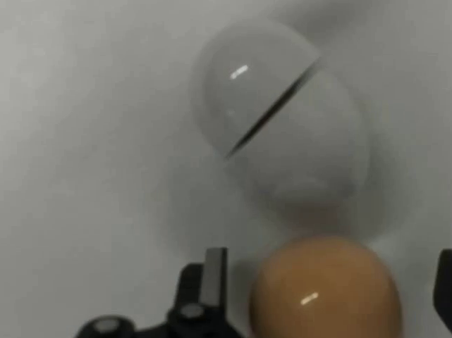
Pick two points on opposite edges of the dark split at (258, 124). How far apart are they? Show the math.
Actual span ~ 3.4 cm
Edges: (226, 158), (316, 65)
Span in the image = sqrt((316 - 226)**2 + (158 - 65)**2) = 129 px
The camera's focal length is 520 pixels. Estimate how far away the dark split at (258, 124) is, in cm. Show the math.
Distance = focal length * actual span / span in the image = 520 * 3.4 / 129 = 13.7 cm
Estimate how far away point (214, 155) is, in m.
0.172
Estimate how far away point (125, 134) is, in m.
0.171
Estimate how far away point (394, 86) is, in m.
0.167
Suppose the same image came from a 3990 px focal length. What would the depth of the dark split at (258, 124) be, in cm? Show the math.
Distance = focal length * actual span / span in the image = 3990 * 3.4 / 129 = 105.2 cm
